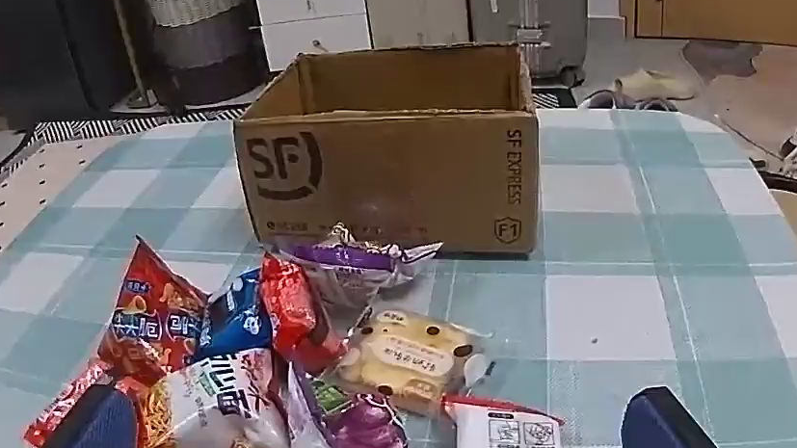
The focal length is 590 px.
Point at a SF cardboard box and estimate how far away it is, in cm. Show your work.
Position in the image: (408, 146)
Opposite edges: (236, 149), (538, 149)
Apparent span = 538 − 236 = 302 px
Physical span ≈ 21.8 cm
Distance = focal length × physical span / apparent span = 590 × 21.8 / 302 = 42.6 cm
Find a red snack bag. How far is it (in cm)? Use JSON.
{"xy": [150, 337], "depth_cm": 35.4}
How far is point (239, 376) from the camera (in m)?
0.307
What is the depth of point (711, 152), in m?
0.534
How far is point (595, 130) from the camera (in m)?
0.595
